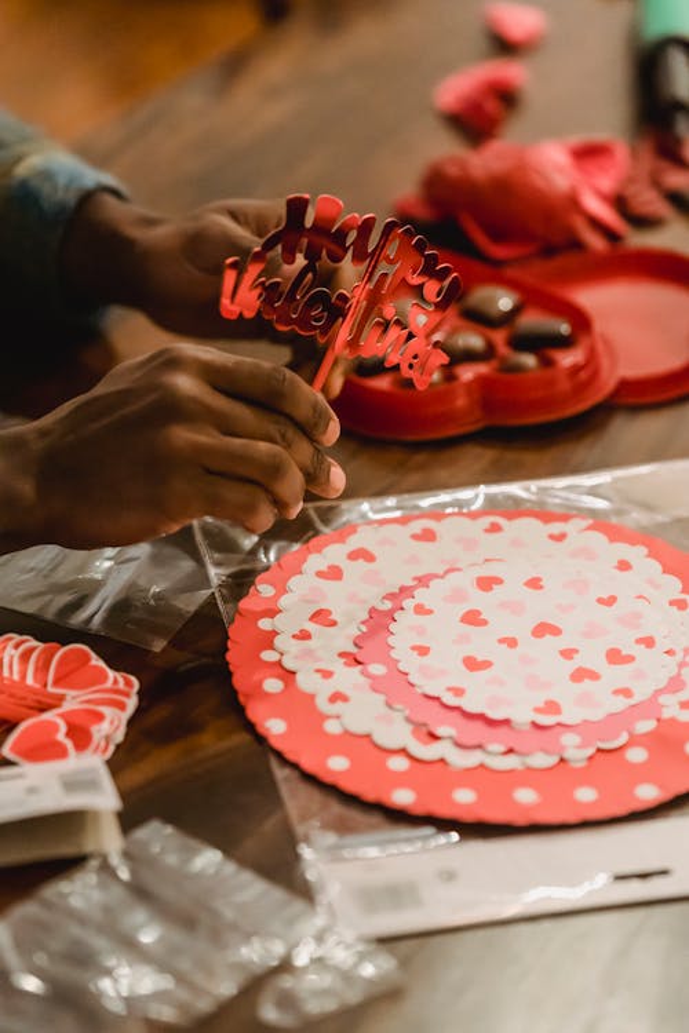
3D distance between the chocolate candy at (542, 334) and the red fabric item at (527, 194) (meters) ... 0.2
